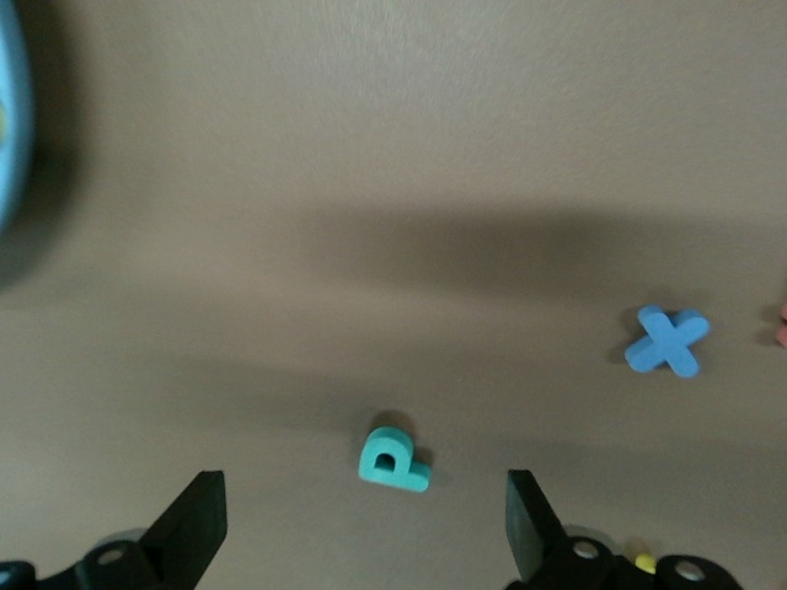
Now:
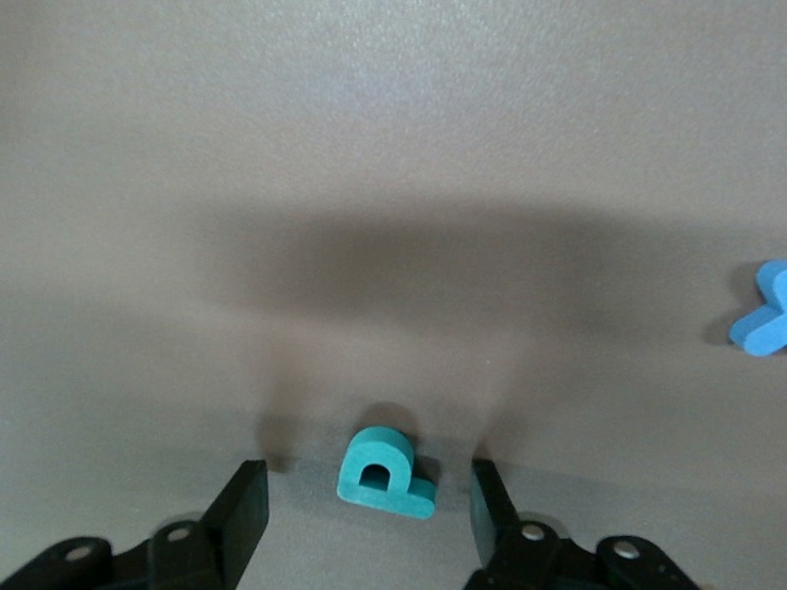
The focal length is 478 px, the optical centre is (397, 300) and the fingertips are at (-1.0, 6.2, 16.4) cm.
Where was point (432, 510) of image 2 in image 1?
[426, 485]
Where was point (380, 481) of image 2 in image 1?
[389, 466]
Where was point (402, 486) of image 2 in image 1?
[404, 468]
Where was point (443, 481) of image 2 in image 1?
[435, 464]
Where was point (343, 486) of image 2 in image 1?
[363, 469]
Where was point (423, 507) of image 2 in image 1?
[420, 483]
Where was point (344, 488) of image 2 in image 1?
[364, 471]
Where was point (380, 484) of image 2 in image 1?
[389, 468]
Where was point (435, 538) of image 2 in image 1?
[431, 506]
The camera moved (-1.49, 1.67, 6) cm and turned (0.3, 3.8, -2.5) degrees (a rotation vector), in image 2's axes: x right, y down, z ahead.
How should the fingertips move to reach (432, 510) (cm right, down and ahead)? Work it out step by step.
Same point in image 1: (426, 485)
Lens distortion: small
Corrected for the turn = (426, 485) rotated by (-0.3, -3.8, 2.5) degrees = (386, 488)
Parallax in x = 386 - 432 = -46 px
Pixels from centre = 386 - 397 = -11 px
Depth = (focal length * move right - pixels from centre * move ahead) / parallax = (478 * (-1.49) - (-11) * 6) / (-46) = (-712.22 - (-66)) / (-46) = -646.22 / (-46) = 14.0 cm
Right of the camera = (x - centre x) * depth / focal length = (432 - 397) * 14.0 / 478 = 1.0 cm
Down from the camera = (y - centre y) * depth / focal length = (510 - 300) * 14.0 / 478 = 6.2 cm
From the fingertips = (right, down, depth) - fingertips = (1.0, 6.2, 14.0) - (-1.0, 6.2, 16.4) = (2.0, 0.0, -2.4) cm
Is that point where the fingertips would close? maybe
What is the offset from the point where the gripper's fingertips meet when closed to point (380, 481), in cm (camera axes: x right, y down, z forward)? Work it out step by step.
Same point in image 1: (389, 466)
Lens distortion: small
Corrected for the turn = (389, 466) rotated by (-0.3, -3.8, 2.5) degrees = (350, 468)
Parallax in x = 350 - 380 = -30 px
Pixels from centre = 350 - 397 = -47 px
Depth = (focal length * move right - pixels from centre * move ahead) / parallax = (478 * (-1.49) - (-47) * 6) / (-30) = (-712.22 - (-282)) / (-30) = -430.22 / (-30) = 14.3 cm
Right of the camera = (x - centre x) * depth / focal length = (380 - 397) * 14.3 / 478 = -0.5 cm
Down from the camera = (y - centre y) * depth / focal length = (481 - 300) * 14.3 / 478 = 5.4 cm
From the fingertips = (right, down, depth) - fingertips = (-0.5, 5.4, 14.3) - (-1.0, 6.2, 16.4) = (0.5, -0.8, -2.1) cm
Is that point where the fingertips would close? yes
